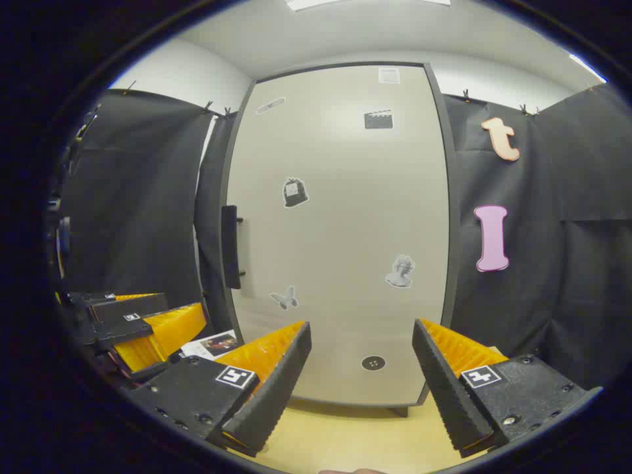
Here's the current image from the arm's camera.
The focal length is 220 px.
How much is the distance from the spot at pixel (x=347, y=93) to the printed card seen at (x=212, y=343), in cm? roughly 84.7 centimetres
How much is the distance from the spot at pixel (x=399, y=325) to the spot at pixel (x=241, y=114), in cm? roughly 48.4 centimetres
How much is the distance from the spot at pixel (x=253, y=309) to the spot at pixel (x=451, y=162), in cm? roughly 37.9 centimetres
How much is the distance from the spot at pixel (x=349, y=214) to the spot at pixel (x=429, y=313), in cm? roughly 18.0 centimetres
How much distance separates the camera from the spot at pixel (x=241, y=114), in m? roughly 0.326 metres
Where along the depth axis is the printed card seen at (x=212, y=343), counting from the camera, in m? roughly 0.587 metres
